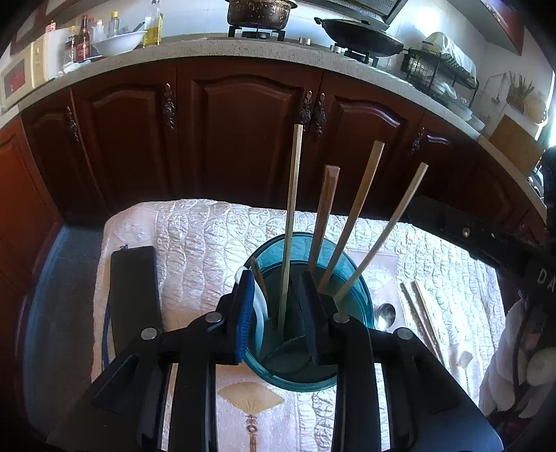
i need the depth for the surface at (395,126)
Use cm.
58.6 centimetres

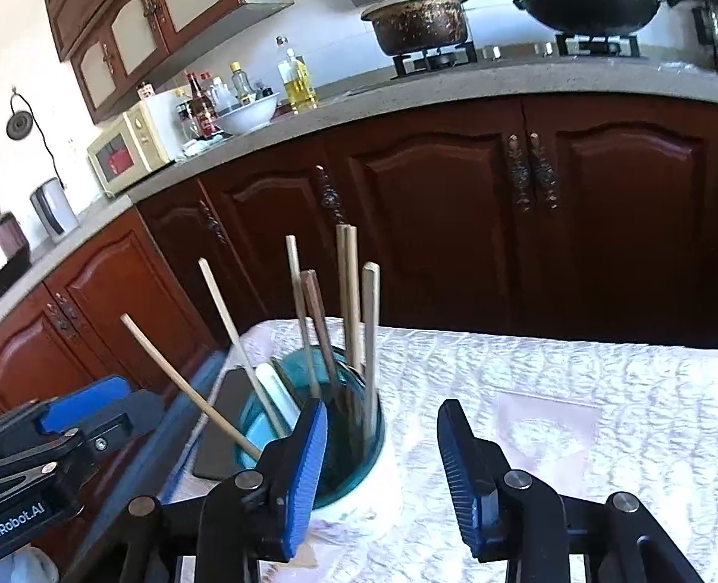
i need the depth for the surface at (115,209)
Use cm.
100.5 centimetres

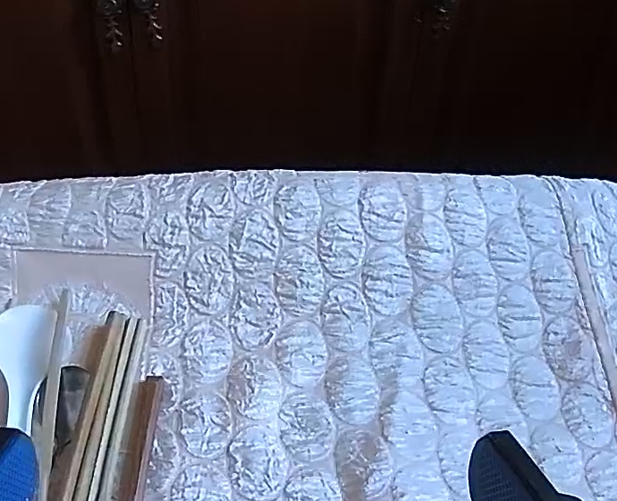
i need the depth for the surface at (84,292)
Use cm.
33.3 centimetres

